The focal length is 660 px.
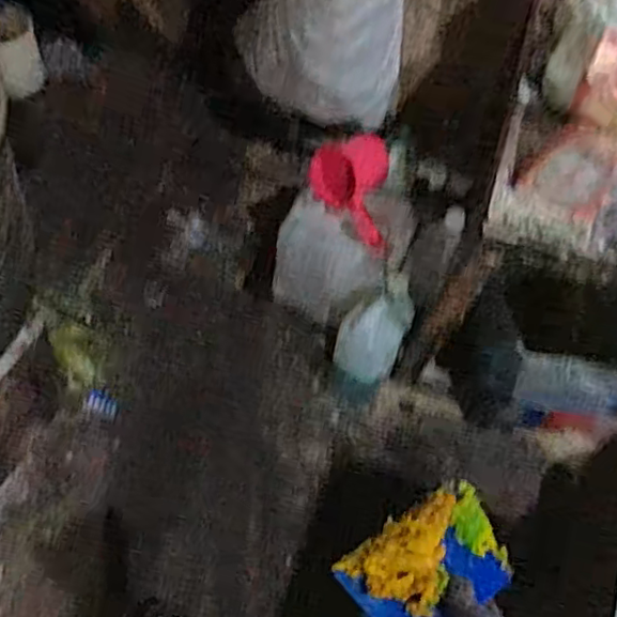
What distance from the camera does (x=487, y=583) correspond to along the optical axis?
0.465 m

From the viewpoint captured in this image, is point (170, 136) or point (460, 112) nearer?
point (460, 112)

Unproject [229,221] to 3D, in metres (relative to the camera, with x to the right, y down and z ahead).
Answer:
(-0.236, -0.231, 1.944)

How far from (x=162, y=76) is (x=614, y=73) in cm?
148.0

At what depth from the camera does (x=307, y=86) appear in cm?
172.8

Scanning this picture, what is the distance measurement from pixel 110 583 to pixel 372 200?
1051 millimetres

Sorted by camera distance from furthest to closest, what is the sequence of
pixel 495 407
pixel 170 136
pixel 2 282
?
1. pixel 170 136
2. pixel 495 407
3. pixel 2 282

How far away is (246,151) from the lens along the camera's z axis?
6.934 feet

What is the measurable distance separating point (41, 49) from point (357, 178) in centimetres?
117.1

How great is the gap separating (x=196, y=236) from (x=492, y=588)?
155.9 cm

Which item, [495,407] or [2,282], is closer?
[2,282]

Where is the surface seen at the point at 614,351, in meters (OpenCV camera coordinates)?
(0.620, 0.102, 1.437)

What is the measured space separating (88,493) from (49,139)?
4.254 ft

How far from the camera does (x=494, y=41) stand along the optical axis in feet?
6.115

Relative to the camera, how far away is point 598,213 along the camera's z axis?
111.4 centimetres

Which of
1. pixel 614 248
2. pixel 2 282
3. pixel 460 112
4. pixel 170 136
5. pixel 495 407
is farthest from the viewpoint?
pixel 170 136

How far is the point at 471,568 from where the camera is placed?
1.521 ft

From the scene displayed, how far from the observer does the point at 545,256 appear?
109.6cm

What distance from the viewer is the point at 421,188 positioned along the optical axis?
2.001 meters

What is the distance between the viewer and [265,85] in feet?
6.127

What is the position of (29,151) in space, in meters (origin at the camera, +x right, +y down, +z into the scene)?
(-0.927, -0.500, 2.207)

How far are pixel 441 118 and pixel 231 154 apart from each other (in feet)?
2.084
